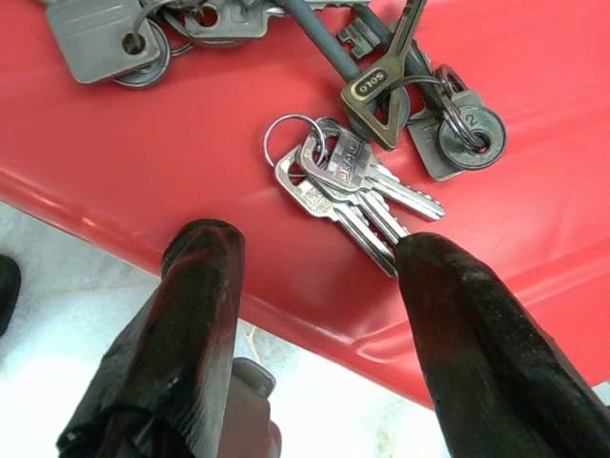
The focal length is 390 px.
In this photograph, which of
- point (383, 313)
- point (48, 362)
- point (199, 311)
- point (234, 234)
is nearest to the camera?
point (199, 311)

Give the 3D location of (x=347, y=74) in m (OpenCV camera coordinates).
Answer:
(0.013, -0.039, 0.104)

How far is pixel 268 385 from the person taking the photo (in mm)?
249

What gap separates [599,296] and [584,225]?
2.3 centimetres

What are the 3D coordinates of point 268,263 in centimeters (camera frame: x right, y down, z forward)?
(-0.9, 1.2, 10.8)

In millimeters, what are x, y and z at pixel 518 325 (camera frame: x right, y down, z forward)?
(35, 17, 61)

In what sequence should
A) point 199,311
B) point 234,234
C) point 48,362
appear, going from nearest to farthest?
point 199,311, point 234,234, point 48,362

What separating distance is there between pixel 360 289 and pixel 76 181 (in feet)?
0.27

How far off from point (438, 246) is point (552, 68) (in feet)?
0.29

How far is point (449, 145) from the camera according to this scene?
0.11 meters

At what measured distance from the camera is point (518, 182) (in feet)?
0.40

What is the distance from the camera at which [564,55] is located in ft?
0.43

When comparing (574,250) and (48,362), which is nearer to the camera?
(574,250)

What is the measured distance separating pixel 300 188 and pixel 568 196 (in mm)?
90

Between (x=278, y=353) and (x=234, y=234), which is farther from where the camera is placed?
(x=278, y=353)

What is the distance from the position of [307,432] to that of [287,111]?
21.70 inches

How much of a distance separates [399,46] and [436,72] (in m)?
0.02

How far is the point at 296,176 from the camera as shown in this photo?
10.7 cm

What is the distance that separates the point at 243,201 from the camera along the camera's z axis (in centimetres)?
10.7

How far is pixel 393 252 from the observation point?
107 millimetres

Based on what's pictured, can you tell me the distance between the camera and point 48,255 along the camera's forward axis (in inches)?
20.10

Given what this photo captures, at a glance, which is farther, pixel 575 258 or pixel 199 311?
pixel 575 258

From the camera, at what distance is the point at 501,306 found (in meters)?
0.06
